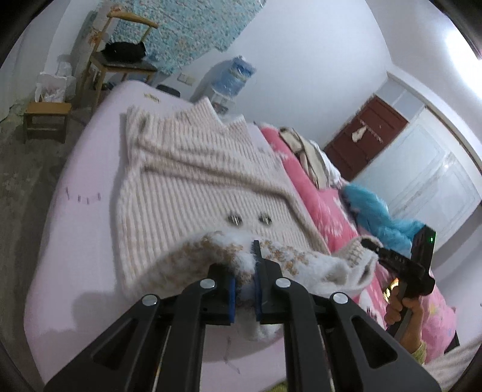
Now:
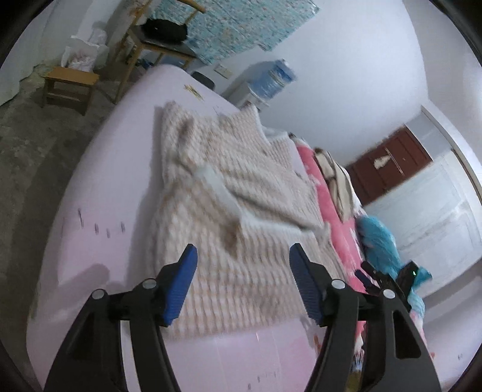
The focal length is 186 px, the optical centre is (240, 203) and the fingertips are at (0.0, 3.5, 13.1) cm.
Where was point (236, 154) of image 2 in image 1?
[191, 136]
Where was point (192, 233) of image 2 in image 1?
[152, 192]
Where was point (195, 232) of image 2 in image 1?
[154, 192]
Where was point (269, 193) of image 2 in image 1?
[223, 161]
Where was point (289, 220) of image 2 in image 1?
[251, 183]
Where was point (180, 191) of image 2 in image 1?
[140, 163]
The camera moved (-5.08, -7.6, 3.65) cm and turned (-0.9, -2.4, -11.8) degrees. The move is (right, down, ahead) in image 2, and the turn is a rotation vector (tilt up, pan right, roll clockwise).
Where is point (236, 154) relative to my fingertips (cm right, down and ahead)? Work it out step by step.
In image 1: (191, 136)
Lens distortion: too large to triangulate
Estimated depth ~ 32.8 cm
Right of the camera ~ -0.7 cm
Down from the camera ~ -8.8 cm
From the fingertips = (right, down, depth) - fingertips = (-0.7, -8.8, 32.8) - (0.0, 3.5, 13.1) = (-0.7, -12.3, 19.7) cm
Is that point where the fingertips would close? no
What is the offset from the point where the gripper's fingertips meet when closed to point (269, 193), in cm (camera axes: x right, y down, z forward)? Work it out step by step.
In image 1: (223, 161)
Lens distortion: small
Corrected for the turn = (223, 161) rotated by (0.9, 2.4, 11.8) degrees = (240, 156)
Parallax in y = 156 - 193 = -37 px
Pixels from centre = 156 - 203 = -47 px
Depth = (focal length * move down - pixels from centre * move ahead) / parallax = (186 * (-7.6) - (-47) * 3.65) / (-37) = (-1413.6 - (-171.55)) / (-37) = -1242.05 / (-37) = 33.6 cm
Right of the camera = (x - centre x) * depth / focal length = (269 - 240) * 33.6 / 186 = 5.2 cm
Down from the camera = (y - centre y) * depth / focal length = (193 - 203) * 33.6 / 186 = -1.8 cm
From the fingertips = (right, down, depth) - fingertips = (5.2, -1.8, 33.6) - (0.0, 3.5, 13.1) = (5.2, -5.3, 20.5) cm
Is that point where the fingertips would close? no
